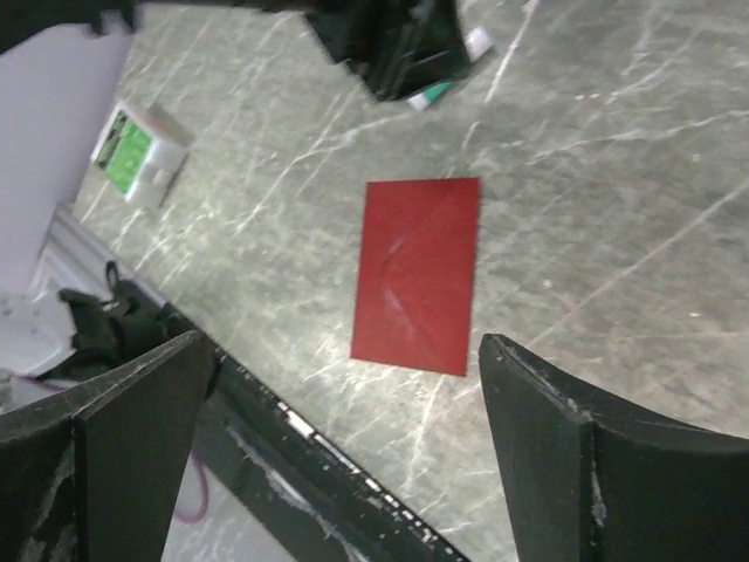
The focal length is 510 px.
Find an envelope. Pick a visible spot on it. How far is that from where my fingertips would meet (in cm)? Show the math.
Where the fingertips would meet: pixel (345, 342), depth ~ 14.9 cm
Envelope: pixel (423, 211), depth ~ 44.5 cm
Ahead = object depth - fingertip depth = 44.5 - 14.9 = 29.6 cm
Right of the fingertips ~ 5.7 cm
Down from the fingertips ~ -7.8 cm
Total distance = sqrt(ahead**2 + right**2 + down**2) = sqrt(29.6**2 + 5.7**2 + (-7.8)**2) = 31.1 cm
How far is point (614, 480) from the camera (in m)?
0.070
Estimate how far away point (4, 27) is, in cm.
19.7
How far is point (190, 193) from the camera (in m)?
0.600
